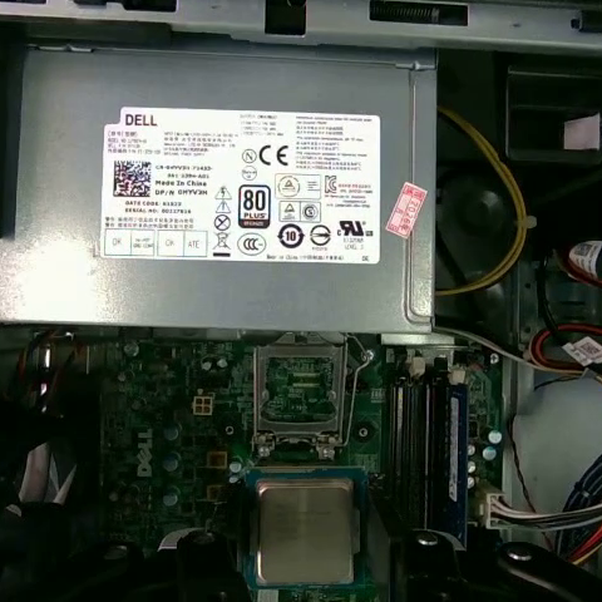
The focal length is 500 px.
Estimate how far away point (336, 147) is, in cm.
14.0
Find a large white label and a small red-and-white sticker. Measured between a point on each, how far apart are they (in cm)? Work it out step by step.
Large white label: at (241, 188), depth ≈ 13.9 cm
Small red-and-white sticker: at (414, 208), depth ≈ 14.1 cm
Gap in the image plane ≈ 4.9 cm
Depth gap = 14.1 - 13.9 = 0.2 cm
Straight-line distance = √(gap in the image plane² + depth gap²) = √(4.9² + 0.2²) = 4.9 cm
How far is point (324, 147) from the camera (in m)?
0.140
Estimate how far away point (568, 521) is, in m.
0.232
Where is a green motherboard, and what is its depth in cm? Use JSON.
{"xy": [153, 439], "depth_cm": 27.5}
